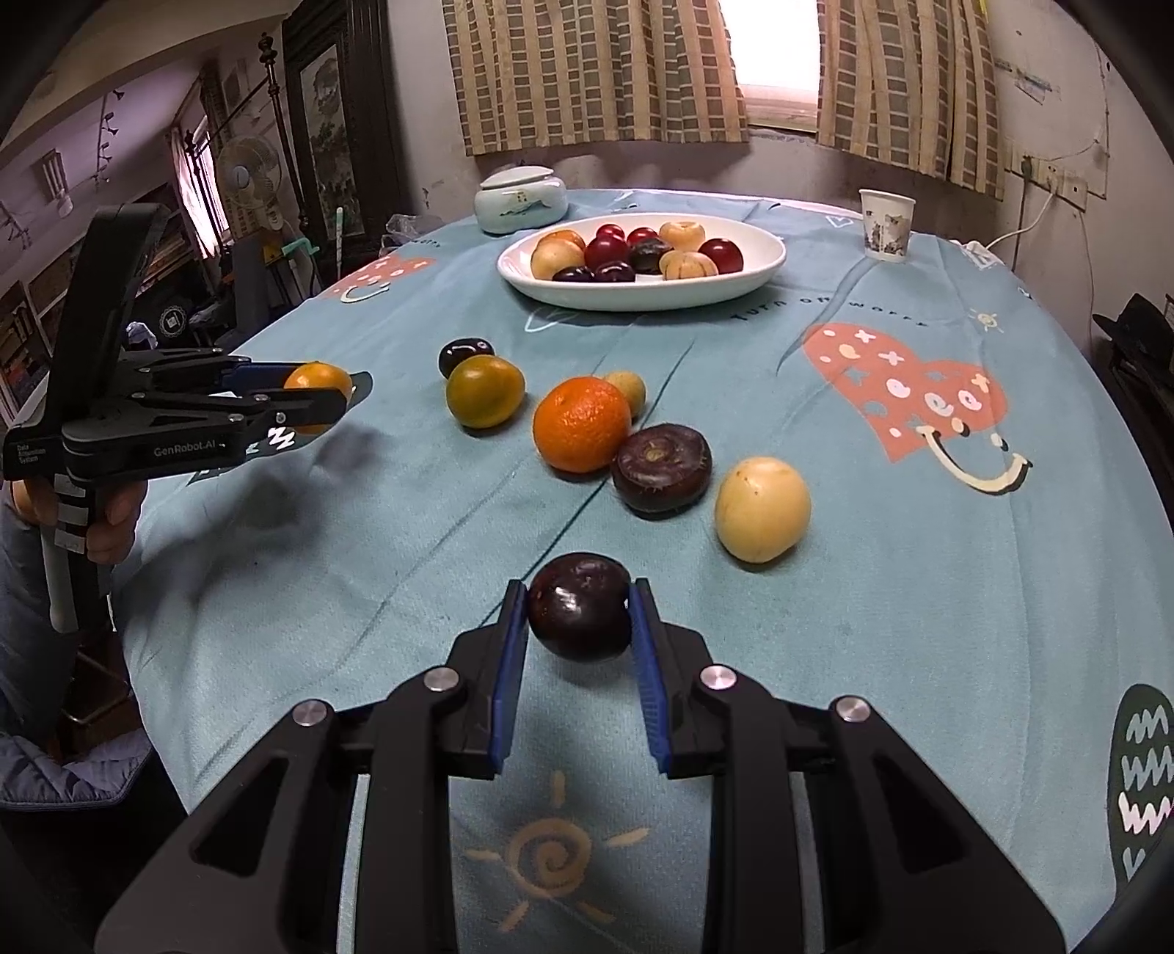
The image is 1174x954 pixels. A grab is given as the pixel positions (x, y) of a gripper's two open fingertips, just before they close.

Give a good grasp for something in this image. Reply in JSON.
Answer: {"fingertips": [[519, 451], [712, 440]]}

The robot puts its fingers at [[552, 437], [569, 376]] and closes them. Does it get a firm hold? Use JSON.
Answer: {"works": false, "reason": "misses"}

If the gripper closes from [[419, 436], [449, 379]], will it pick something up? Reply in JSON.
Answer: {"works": false, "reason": "misses"}

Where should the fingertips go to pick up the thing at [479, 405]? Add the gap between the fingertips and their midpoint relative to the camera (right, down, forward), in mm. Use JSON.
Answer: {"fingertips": [[435, 397], [547, 410]], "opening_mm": 72, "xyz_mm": [-50, -41, 237]}

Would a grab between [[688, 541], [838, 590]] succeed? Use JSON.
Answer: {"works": false, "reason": "slips"}

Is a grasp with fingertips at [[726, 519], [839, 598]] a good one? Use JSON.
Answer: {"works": false, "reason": "finger_hits_object"}

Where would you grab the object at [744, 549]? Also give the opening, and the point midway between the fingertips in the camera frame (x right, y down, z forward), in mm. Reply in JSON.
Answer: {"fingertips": [[688, 505], [830, 547]], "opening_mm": 58, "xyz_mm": [67, 18, 160]}

